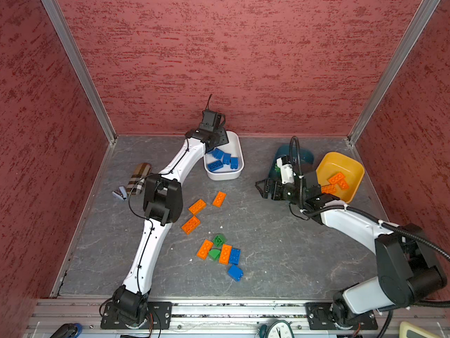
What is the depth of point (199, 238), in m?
0.919
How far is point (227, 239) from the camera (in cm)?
91.1
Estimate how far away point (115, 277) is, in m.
0.838
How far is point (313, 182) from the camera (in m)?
0.705
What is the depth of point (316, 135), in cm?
127.5
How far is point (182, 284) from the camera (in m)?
0.821
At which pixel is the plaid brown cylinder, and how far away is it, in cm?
(144, 170), 106.9 cm
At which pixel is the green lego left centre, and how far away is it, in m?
(219, 240), 0.887 m
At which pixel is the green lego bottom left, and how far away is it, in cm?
(214, 254), 85.5 cm
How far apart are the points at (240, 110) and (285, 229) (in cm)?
55.3
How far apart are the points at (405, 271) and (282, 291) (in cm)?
44.5
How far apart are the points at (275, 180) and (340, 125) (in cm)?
62.2
